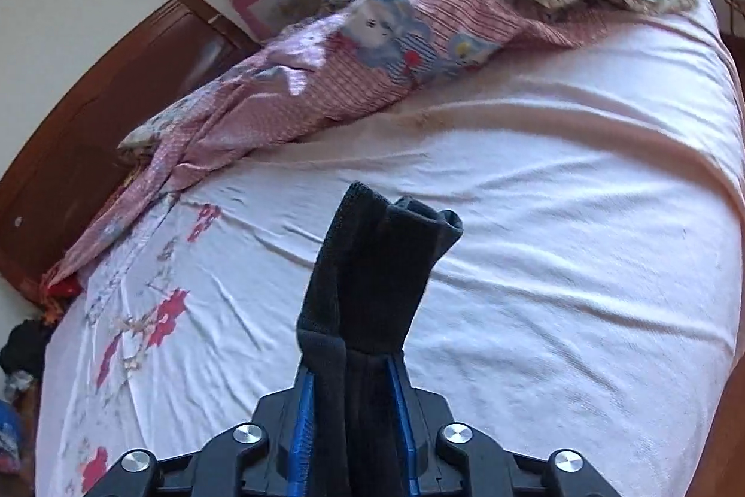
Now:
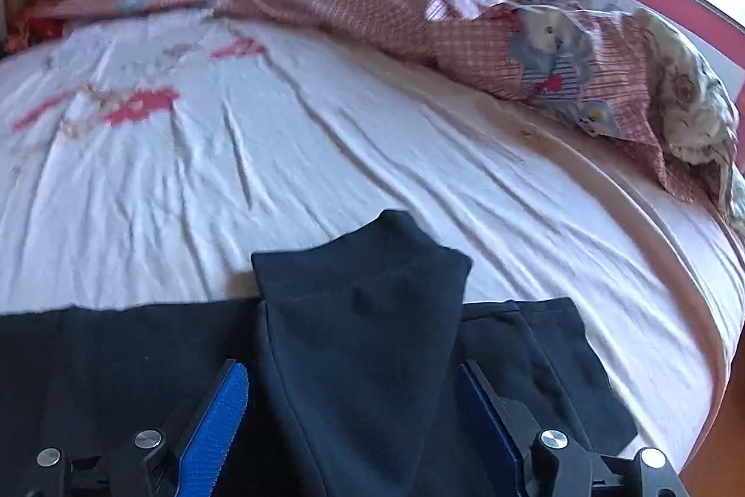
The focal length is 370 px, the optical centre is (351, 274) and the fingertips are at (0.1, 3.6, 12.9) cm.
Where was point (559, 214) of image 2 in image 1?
[473, 180]
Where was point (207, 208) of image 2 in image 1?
[237, 370]
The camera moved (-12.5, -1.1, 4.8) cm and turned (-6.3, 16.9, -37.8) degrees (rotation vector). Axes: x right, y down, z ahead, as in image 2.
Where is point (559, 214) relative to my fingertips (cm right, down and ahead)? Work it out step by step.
Match in image 1: (473, 180)
Lens distortion: too large to triangulate
Estimated depth ≈ 29.5 cm
Right of the camera ≈ 18.9 cm
Down from the camera ≈ -5.4 cm
Offset = (right, down, depth) - fingertips = (18.9, -5.4, 29.5) - (0.1, 3.6, 12.9) = (18.8, -9.0, 16.6) cm
Would the fingertips close on that exact spot? no
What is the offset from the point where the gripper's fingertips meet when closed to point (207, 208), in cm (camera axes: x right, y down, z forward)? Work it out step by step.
Match in image 1: (237, 370)
Lens distortion: small
Without the rotation = (237, 370) rotated by (6.3, -16.9, 37.8) degrees = (82, 201)
Shift in x = 82 - 207 = -125 px
Pixels from centre = 82 - 351 = -269 px
Depth = (focal length * move right - pixels from centre * move ahead) / shift = (370 * (-12.5) - (-269) * 4.8) / (-125) = (-4625 - (-1291.2)) / (-125) = -3333.8 / (-125) = 26.7 cm
Right of the camera ≈ -11.1 cm
Down from the camera ≈ -5.1 cm
Offset = (right, down, depth) - fingertips = (-11.1, -5.1, 26.7) - (0.1, 3.6, 12.9) = (-11.2, -8.7, 13.8) cm
Would the fingertips close on that exact spot? no
